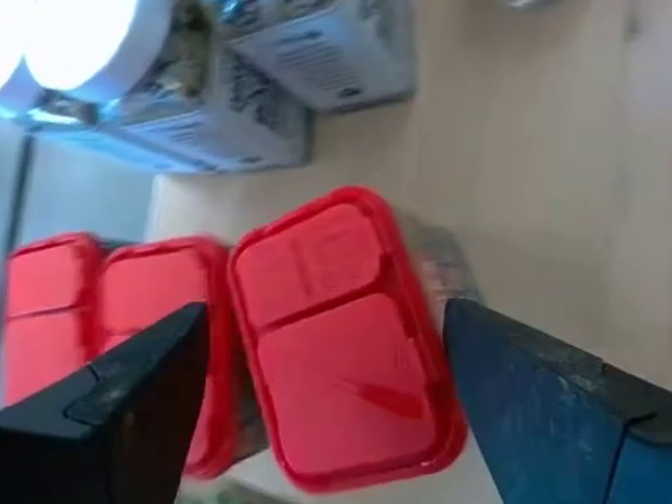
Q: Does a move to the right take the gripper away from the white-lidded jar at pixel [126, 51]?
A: Yes
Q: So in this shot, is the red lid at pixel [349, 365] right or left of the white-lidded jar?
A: Right
